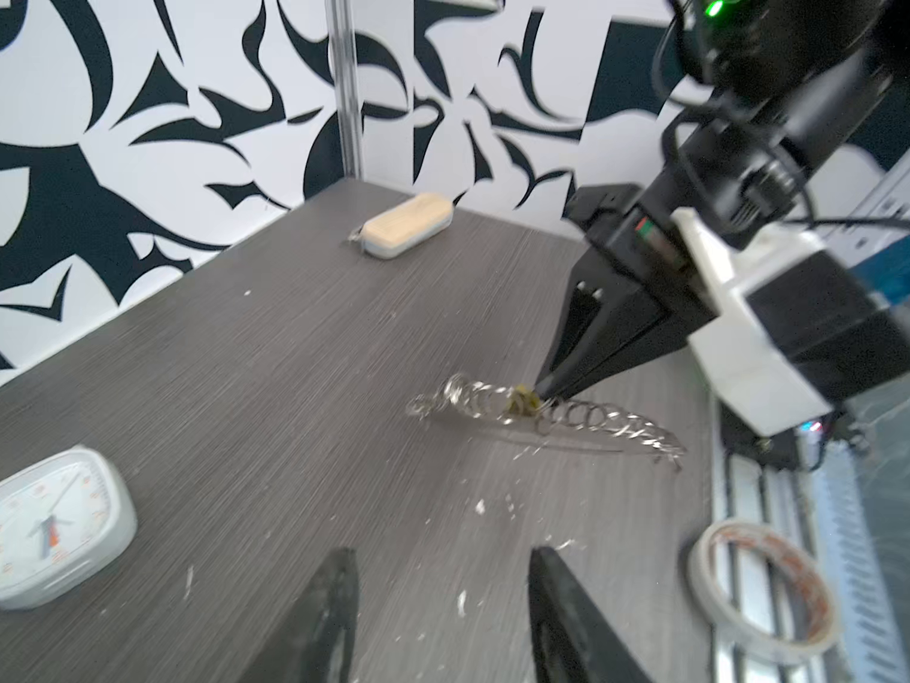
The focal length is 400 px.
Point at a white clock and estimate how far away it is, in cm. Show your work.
Position in the image: (51, 522)
Edges: (11, 476), (72, 586)
Size in pixels = sqrt((72 - 11)^2 + (586 - 476)^2) = 126 px
Real size ≈ 9.7 cm
Distance = focal length * real size / size in pixels = 400 * 9.7 / 126 = 30.8 cm
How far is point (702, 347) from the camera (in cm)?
14.2
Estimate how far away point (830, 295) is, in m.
0.11
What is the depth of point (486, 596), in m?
0.32
